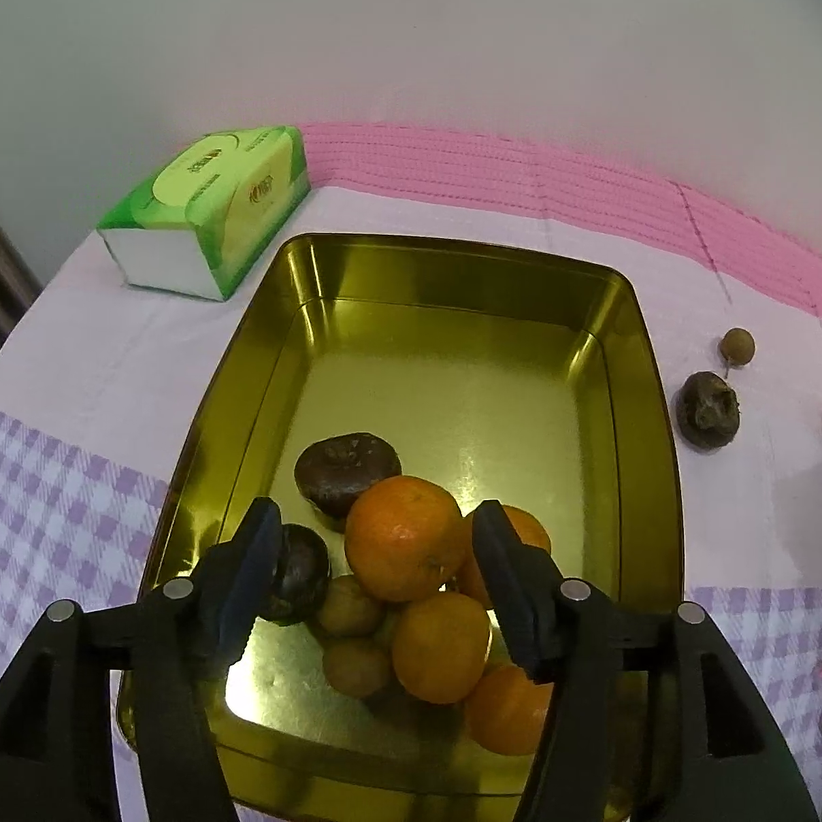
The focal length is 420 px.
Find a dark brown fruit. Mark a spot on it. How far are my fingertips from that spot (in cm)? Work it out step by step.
Where the fingertips would meet: at (374, 506), depth ~ 13.1 cm
Dark brown fruit: at (337, 470), depth ~ 15.2 cm
Forward = object depth - fingertip depth = 15.2 - 13.1 = 2.1 cm
Right of the fingertips ~ -1.4 cm
Down from the fingertips ~ -0.8 cm
Distance = sqrt(forward**2 + right**2 + down**2) = sqrt(2.1**2 + (-1.4)**2 + (-0.8)**2) = 2.6 cm
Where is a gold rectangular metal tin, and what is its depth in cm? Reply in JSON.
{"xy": [507, 369], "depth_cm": 20.6}
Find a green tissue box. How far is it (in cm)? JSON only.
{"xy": [189, 231], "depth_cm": 20.4}
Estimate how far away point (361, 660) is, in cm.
12.6
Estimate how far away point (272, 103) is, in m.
0.372
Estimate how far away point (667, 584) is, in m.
0.108
